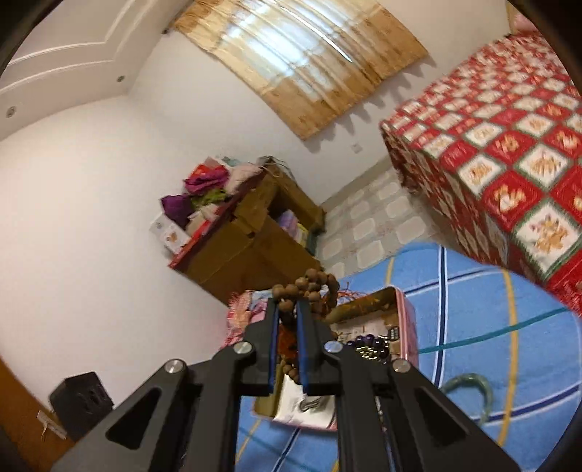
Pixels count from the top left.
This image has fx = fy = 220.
1. Estimate the true distance between the spot at (195, 389) and the spot at (155, 265).
Approx. 4.6 feet
2. Depth estimate for the spot at (155, 265), please.
Approx. 4.1 feet
3. From where the camera stands, is the spot at (406, 335) or the spot at (287, 225) closer?
The spot at (406, 335)
4. Let me know whether the spot at (407, 301) is farther from the camera than 0.4 feet. True or false?
True
5. Tell me the distance from the camera to the spot at (195, 389).
Approx. 0.2 feet
6. What's the z-distance of the spot at (256, 110) from the camera?
Approx. 5.6 feet
7. What's the range from the camera to the spot at (228, 280)?
Approx. 4.3 feet
8. What's the length of the vector from the spot at (228, 280) to the spot at (406, 335)?
Approx. 4.1 feet
